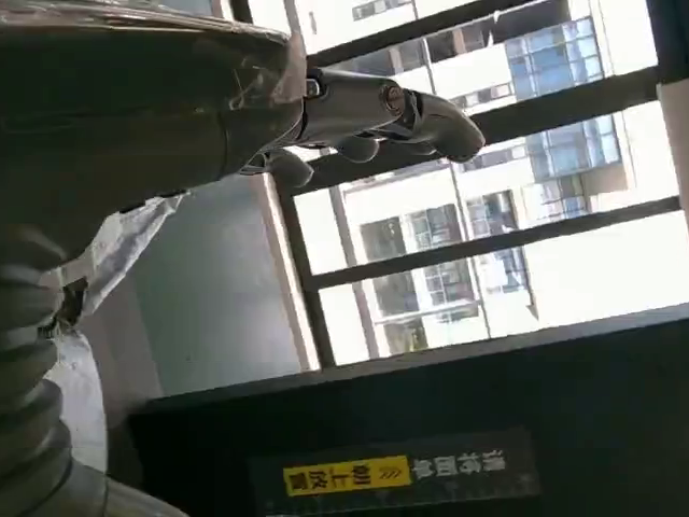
Operator: checking depth order, the spot at (599, 337) or the spot at (395, 333) nearer the camera? Answer in a sentence.
Robot: I'd say the spot at (599, 337).
Operator: Which one is more in the foreground, the spot at (376, 246) or the spot at (352, 455)? Answer in a sentence.
Robot: The spot at (352, 455) is in front.
Operator: Which has the larger depth value, the spot at (409, 187) or the spot at (514, 460)? Answer in a sentence.
Robot: I'd go with the spot at (409, 187).
Operator: How much distance separates the camera from the spot at (532, 294)? Roughly is fine. Tell me briefly.
Robot: 1.9m, roughly.
Operator: The spot at (514, 460) from the spot at (599, 337), distance? Roughly is fine. Answer in a sentence.
Robot: That's roughly 0.1m.
